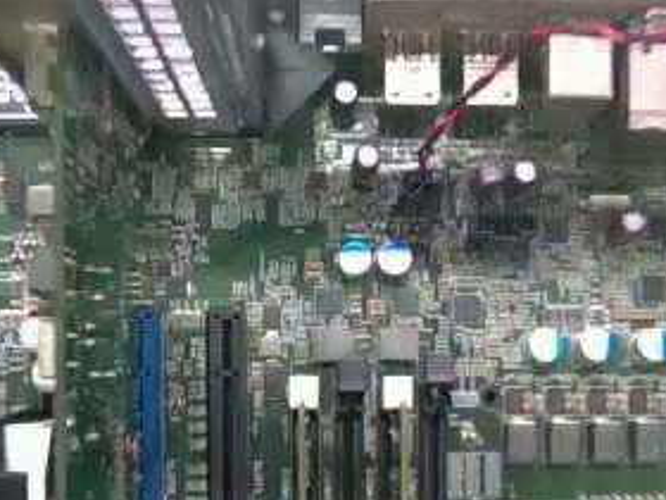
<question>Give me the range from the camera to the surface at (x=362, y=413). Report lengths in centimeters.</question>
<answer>22 cm.</answer>
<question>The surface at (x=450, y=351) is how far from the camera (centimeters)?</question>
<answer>22 cm.</answer>
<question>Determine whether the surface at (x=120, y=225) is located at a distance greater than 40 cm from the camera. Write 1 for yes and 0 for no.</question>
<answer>0</answer>
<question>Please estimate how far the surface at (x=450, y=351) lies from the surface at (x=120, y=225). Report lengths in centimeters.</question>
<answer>8 cm.</answer>
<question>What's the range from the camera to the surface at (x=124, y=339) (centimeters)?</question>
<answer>19 cm.</answer>
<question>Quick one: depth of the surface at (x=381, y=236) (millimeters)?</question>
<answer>219 mm.</answer>
